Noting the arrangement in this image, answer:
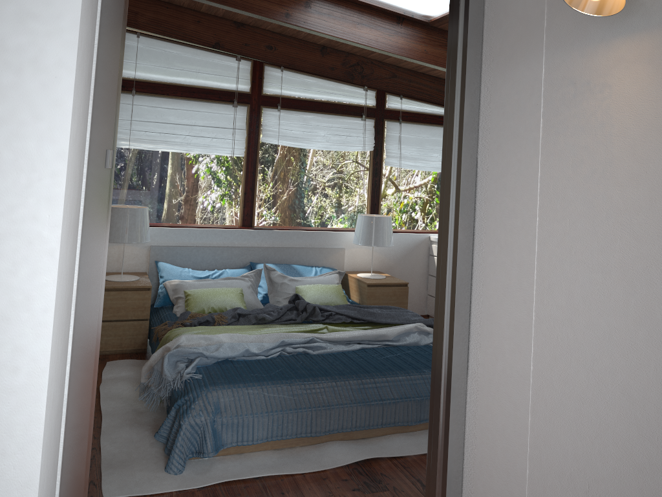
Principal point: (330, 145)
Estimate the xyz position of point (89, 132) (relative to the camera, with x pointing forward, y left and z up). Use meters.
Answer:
(1.10, 0.47, 0.03)

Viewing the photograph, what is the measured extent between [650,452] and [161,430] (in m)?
2.53

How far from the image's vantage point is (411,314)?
431 centimetres

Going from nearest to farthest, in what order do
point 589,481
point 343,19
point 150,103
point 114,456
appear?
point 589,481
point 114,456
point 343,19
point 150,103

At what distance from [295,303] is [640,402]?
11.2 ft

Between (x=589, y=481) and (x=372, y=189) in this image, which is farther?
(x=372, y=189)

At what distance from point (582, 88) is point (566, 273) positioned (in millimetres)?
389

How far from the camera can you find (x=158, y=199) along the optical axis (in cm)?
518

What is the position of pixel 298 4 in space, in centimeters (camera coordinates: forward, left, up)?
(429, 25, 108)

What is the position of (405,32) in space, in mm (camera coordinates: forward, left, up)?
(4626, -607, 934)

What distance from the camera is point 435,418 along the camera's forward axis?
148 centimetres

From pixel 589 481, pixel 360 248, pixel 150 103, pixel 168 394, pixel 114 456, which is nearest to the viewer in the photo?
pixel 589 481

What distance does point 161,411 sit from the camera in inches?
129

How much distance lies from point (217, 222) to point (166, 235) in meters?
0.51

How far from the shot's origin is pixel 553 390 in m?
1.19

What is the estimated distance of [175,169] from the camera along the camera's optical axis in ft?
17.2

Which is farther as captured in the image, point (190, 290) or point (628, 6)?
point (190, 290)

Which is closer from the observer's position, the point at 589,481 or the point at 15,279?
the point at 15,279

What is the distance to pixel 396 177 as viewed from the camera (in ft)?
20.0

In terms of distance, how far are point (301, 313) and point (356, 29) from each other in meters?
2.21

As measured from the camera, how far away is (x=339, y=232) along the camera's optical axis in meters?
5.68

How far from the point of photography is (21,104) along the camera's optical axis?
0.57 metres

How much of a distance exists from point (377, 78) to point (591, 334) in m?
5.10
